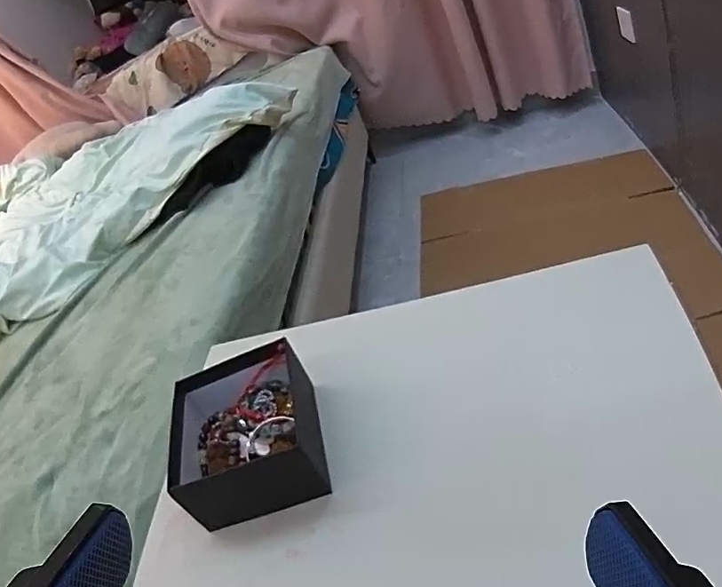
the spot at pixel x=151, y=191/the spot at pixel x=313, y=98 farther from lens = the spot at pixel x=313, y=98
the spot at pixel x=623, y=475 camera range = 29.1cm
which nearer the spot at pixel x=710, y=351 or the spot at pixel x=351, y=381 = the spot at pixel x=351, y=381
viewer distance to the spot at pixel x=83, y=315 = 74.8cm
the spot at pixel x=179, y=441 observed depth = 38.8cm
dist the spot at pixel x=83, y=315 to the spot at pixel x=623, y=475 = 74.0cm
